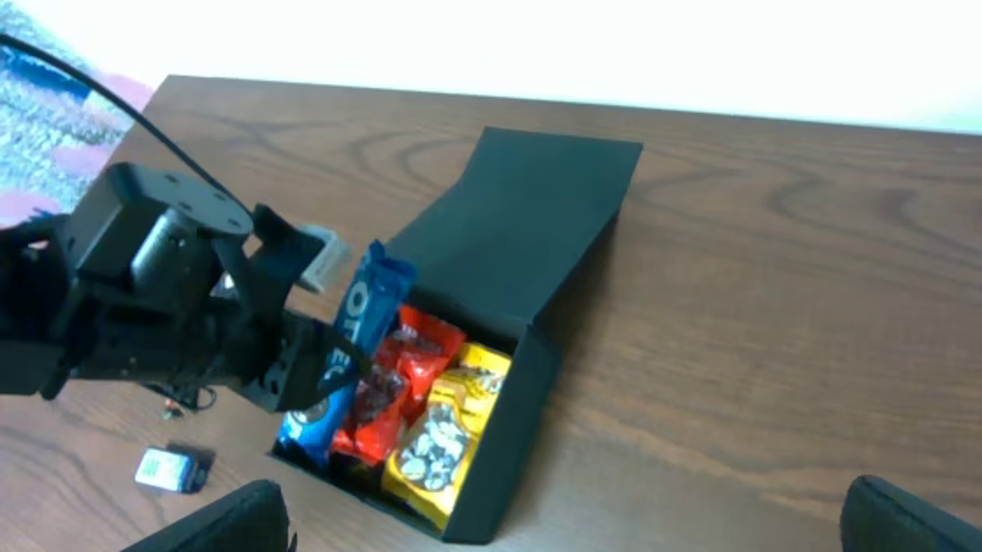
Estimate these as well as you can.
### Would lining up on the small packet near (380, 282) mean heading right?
No.

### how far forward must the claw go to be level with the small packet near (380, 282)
Approximately 35.9 centimetres.

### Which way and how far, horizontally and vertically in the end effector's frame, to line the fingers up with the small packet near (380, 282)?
14.6 centimetres left, 9.8 centimetres down.

